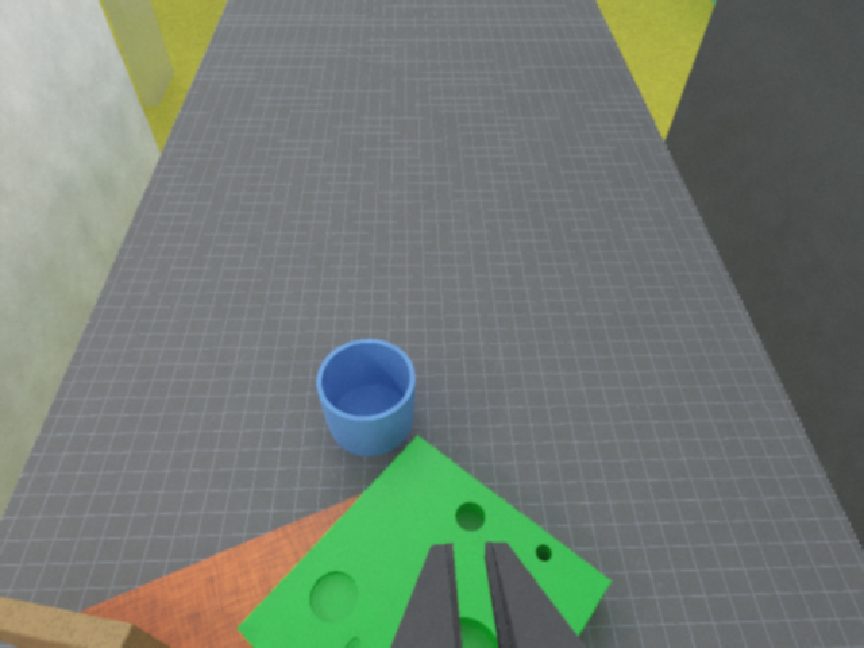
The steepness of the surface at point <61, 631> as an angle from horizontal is 0 deg.
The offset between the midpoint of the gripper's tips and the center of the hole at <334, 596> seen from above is 7.5cm.
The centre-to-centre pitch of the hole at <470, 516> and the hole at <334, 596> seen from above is 9.1cm.
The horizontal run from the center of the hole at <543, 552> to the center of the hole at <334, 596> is 12.4cm.
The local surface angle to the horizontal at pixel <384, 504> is 0 deg.
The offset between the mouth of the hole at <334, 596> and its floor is 0.5cm.
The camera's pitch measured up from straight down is 39 deg.
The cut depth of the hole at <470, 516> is 1.6cm.
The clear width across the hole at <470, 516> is 1.9cm.
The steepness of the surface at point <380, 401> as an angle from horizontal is 0 deg.
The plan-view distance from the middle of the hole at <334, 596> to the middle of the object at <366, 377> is 13.0cm.
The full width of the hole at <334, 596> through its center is 2.7cm.
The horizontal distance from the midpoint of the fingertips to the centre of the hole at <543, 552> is 9.1cm.
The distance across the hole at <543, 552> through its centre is 1.0cm.
